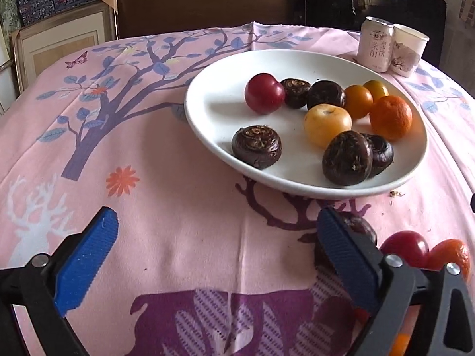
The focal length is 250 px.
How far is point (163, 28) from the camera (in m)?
1.019
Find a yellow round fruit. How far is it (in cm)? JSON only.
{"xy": [324, 121], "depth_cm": 19.0}
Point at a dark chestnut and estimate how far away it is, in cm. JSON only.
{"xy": [256, 146], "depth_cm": 18.1}
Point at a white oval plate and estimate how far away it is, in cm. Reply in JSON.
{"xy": [216, 108], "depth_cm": 25.5}
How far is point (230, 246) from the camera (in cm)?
15.2
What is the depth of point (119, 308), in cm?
11.9
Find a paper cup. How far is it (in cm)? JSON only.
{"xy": [411, 42], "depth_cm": 28.9}
